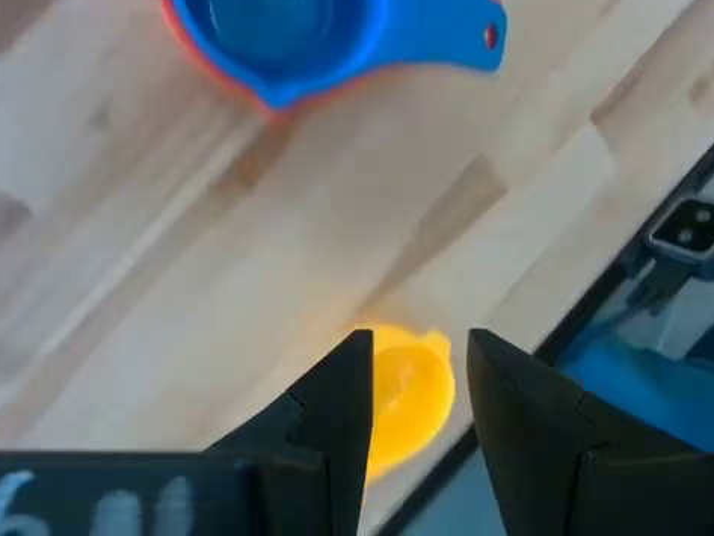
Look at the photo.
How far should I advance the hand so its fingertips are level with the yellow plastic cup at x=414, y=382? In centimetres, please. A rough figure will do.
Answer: 14 centimetres
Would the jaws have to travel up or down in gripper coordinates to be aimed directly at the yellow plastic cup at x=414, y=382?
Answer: down
